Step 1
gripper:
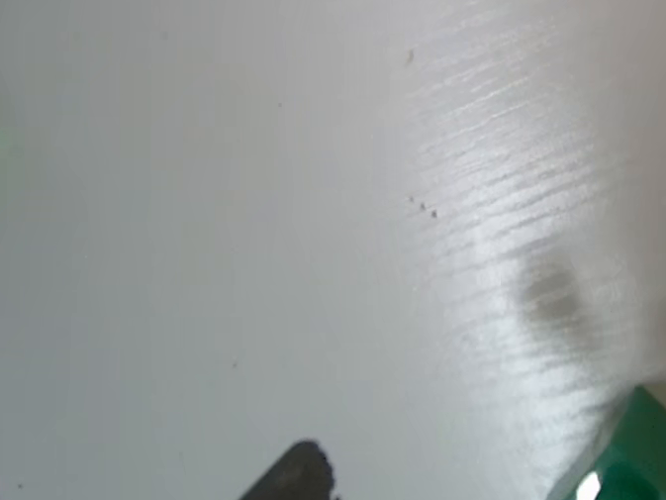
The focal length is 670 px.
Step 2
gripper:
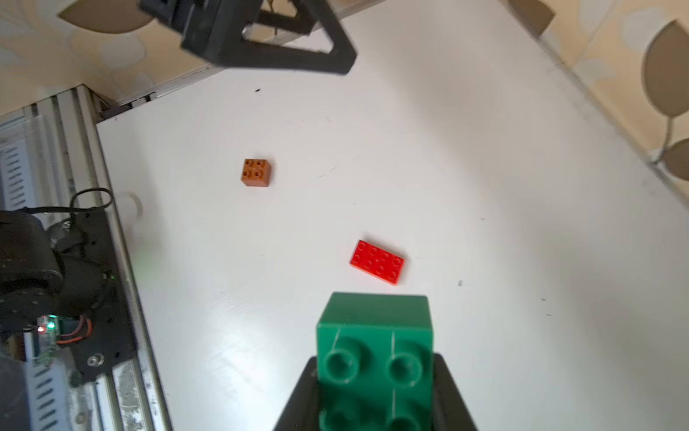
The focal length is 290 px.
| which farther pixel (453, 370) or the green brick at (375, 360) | pixel (453, 370) |
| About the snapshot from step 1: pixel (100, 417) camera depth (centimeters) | 20 |
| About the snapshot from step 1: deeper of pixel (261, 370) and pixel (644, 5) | pixel (261, 370) |
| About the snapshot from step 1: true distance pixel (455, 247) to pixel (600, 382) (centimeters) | 4 |
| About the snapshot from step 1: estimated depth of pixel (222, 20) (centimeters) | 15 |
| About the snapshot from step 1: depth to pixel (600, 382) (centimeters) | 12 |
